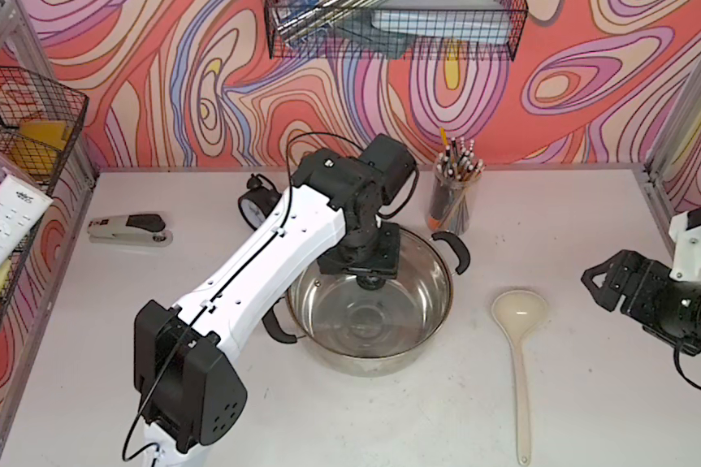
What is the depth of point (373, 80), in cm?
111.1
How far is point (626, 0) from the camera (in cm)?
99.5
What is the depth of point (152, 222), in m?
1.06
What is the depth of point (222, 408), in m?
0.53
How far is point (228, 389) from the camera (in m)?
0.53
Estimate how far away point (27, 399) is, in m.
0.93
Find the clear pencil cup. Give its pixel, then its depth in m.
(458, 163), 1.006 m
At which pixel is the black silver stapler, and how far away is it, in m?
(130, 227), 1.084 m
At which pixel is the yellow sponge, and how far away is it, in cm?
(39, 143), 79.0 cm
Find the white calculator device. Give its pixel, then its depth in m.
(1, 224), 0.696 m
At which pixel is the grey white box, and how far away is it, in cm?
(444, 3), 89.1 cm
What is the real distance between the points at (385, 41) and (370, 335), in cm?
46.7
